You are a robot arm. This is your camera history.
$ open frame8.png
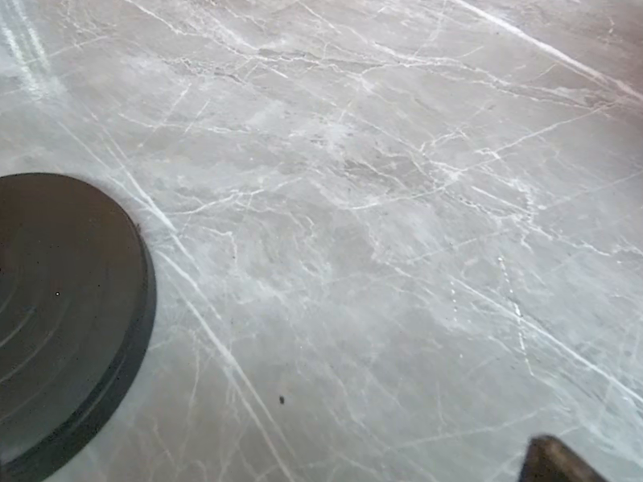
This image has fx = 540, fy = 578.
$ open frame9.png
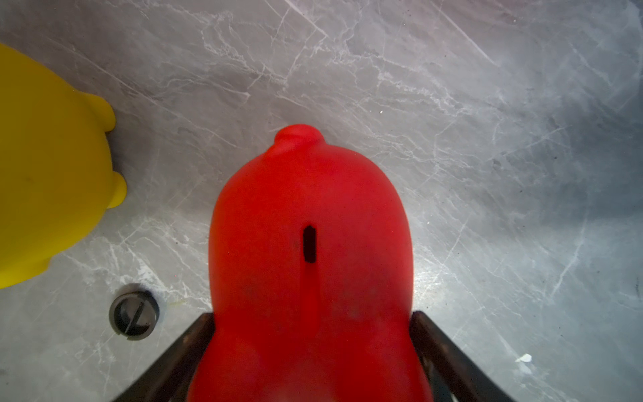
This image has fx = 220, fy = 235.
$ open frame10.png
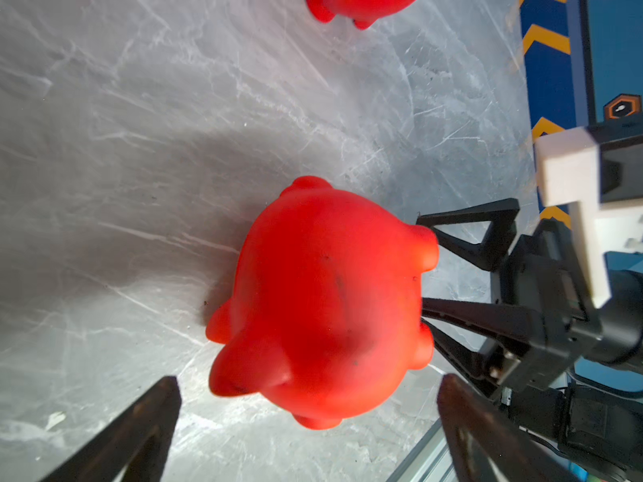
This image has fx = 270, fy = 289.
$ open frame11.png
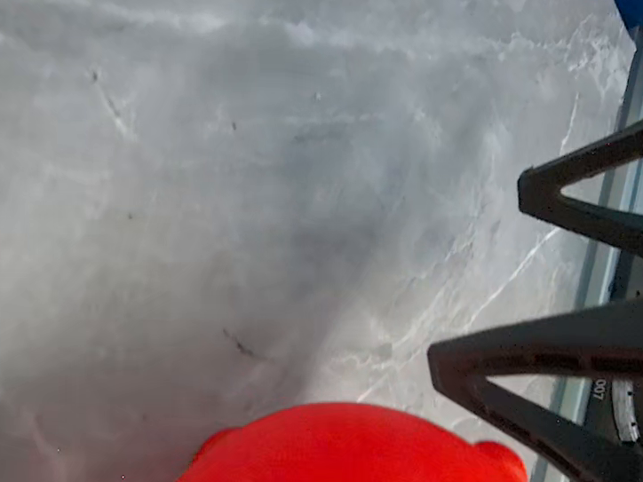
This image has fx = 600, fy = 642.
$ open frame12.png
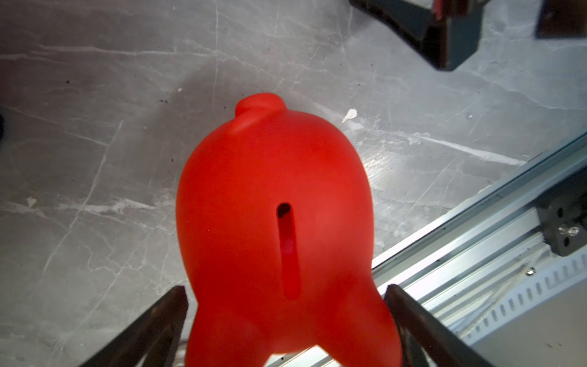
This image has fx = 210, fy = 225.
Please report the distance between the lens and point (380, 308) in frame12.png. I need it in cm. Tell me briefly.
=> The camera is 8.0 cm from point (380, 308) in frame12.png.
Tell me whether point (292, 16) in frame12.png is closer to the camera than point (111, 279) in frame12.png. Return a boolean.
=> True
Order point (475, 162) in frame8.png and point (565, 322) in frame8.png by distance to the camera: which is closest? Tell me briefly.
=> Point (565, 322) in frame8.png is nearer.
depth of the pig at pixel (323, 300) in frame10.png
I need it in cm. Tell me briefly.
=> Depth: 10.0 cm.
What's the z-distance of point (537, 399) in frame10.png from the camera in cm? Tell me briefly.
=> 38.5 cm from the camera.
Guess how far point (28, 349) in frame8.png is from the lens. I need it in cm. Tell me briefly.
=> Around 16.7 cm.
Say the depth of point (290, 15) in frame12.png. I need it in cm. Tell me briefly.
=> Its depth is about 14.3 cm.
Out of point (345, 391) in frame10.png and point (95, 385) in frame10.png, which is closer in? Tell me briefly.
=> That's point (345, 391) in frame10.png.
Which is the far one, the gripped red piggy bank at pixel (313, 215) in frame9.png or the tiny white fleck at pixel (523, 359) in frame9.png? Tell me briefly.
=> The tiny white fleck, it's more distant.
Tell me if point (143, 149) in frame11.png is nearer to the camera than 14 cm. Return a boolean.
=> False
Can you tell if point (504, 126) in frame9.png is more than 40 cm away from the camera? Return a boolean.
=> False
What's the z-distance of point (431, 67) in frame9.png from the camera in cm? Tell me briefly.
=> 16.7 cm or so.
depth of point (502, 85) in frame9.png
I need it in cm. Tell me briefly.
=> I'd say 16.9 cm.
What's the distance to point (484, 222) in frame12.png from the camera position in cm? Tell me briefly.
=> It's roughly 20.2 cm from the lens.
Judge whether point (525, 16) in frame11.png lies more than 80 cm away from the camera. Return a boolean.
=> False
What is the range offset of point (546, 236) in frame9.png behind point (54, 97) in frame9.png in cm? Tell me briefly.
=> 6.4 cm farther.
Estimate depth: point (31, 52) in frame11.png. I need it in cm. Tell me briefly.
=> Roughly 16.5 cm.
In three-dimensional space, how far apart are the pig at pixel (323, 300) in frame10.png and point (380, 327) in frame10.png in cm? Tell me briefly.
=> Roughly 2.4 cm in a straight line.
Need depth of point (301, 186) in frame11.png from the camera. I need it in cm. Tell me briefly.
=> About 21.6 cm.
